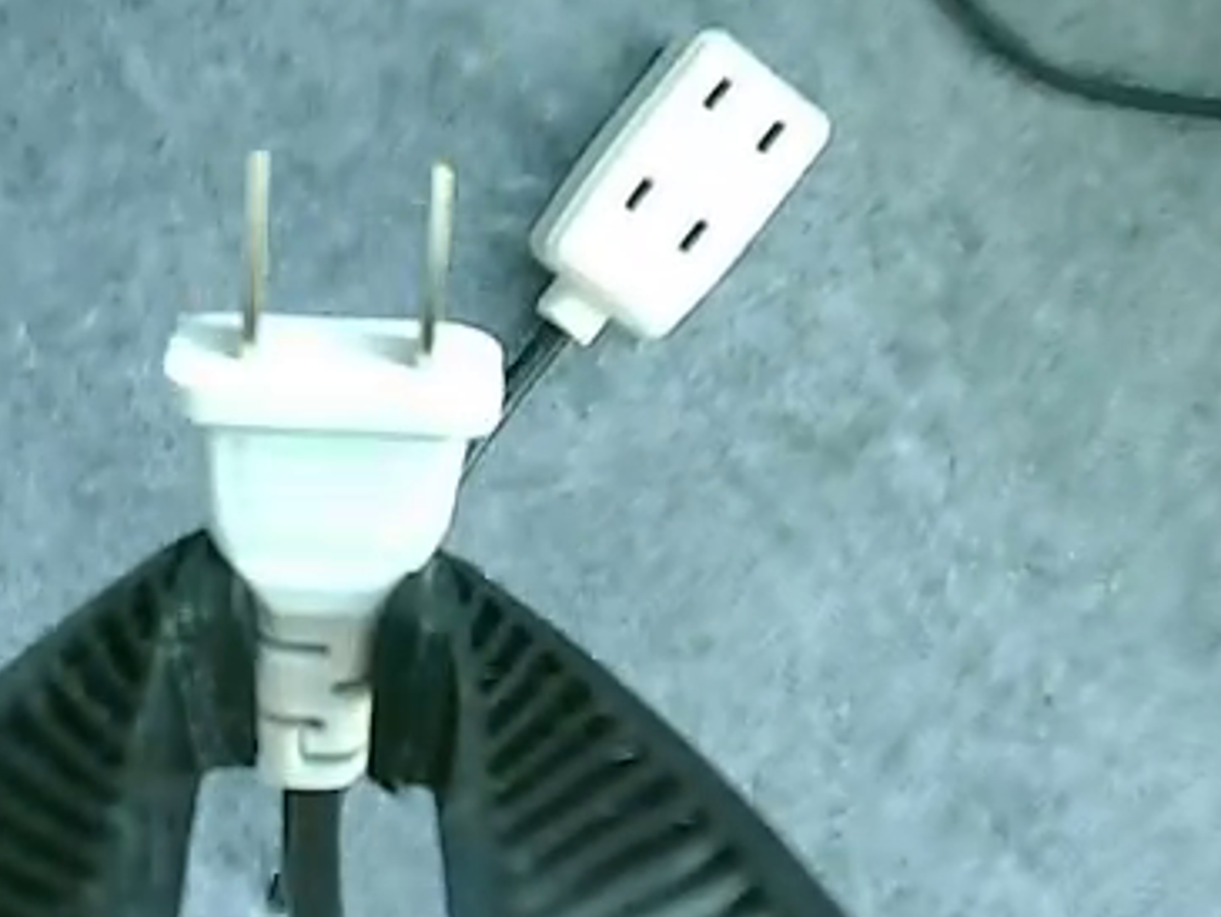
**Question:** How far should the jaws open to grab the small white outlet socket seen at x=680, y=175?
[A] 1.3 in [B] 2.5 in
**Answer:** A

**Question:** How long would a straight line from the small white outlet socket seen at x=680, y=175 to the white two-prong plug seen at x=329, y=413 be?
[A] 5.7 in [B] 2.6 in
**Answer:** A

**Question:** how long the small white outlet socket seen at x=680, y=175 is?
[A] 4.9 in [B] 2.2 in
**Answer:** B

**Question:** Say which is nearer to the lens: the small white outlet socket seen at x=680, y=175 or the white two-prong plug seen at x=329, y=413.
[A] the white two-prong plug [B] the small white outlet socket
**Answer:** A

